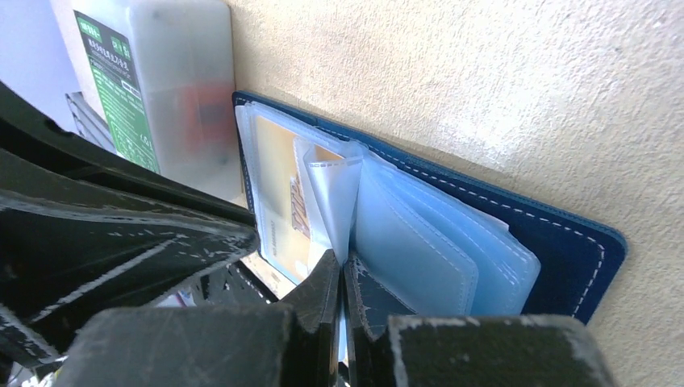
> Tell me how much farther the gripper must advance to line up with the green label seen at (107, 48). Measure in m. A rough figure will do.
0.08 m
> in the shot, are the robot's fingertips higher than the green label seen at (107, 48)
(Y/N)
N
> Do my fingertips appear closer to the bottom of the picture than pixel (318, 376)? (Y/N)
N
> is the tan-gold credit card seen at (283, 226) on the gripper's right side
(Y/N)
N
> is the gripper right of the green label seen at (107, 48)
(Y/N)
Y
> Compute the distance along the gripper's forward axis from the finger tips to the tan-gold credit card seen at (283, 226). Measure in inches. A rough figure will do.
1 in
